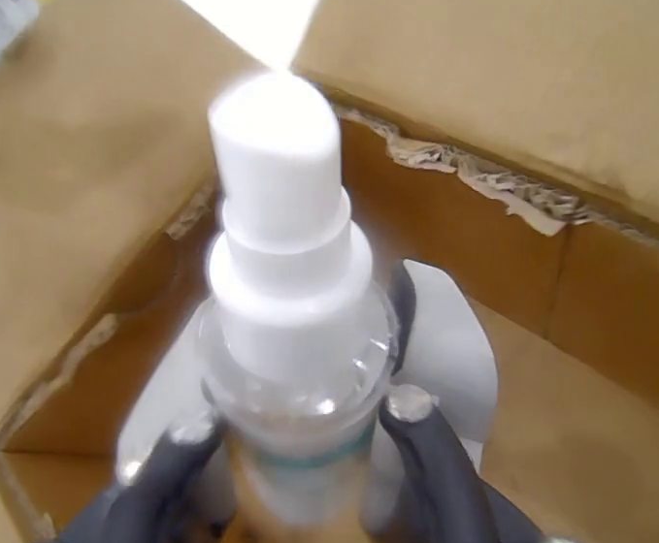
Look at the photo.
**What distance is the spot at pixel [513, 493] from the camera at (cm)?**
25.9 centimetres

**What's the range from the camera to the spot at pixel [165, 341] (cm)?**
25.7 centimetres

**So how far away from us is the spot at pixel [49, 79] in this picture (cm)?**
23.1 centimetres

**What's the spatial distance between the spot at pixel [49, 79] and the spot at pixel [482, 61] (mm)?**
203 millimetres

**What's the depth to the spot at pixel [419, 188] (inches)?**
8.6 inches

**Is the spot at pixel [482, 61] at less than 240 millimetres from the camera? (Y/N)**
Y

